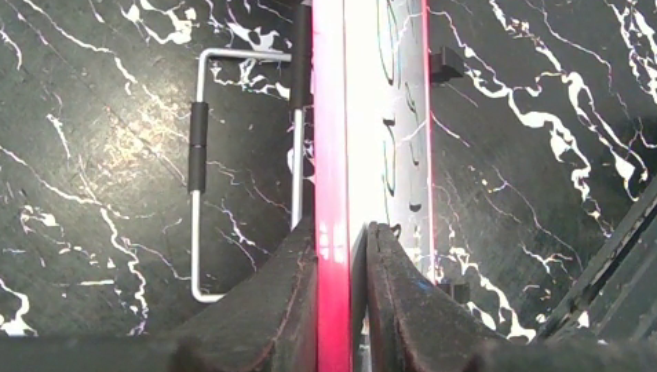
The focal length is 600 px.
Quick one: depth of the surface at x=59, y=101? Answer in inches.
13.7
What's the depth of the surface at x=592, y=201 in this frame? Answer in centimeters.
44.0
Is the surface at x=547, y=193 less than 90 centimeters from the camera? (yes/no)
Yes
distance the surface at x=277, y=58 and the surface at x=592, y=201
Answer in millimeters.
257
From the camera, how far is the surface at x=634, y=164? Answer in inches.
17.8
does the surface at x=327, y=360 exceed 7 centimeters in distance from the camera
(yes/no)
Yes
